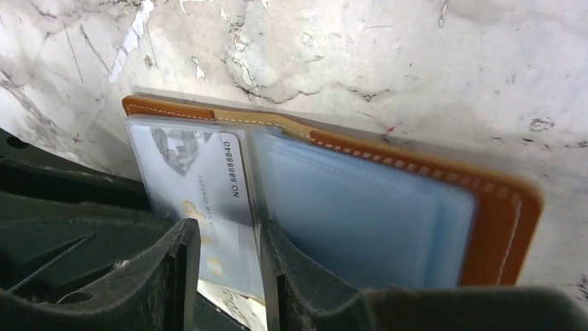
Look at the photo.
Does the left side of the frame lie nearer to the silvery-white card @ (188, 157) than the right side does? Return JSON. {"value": "yes"}
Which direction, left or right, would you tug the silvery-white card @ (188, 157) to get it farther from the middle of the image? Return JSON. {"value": "left"}
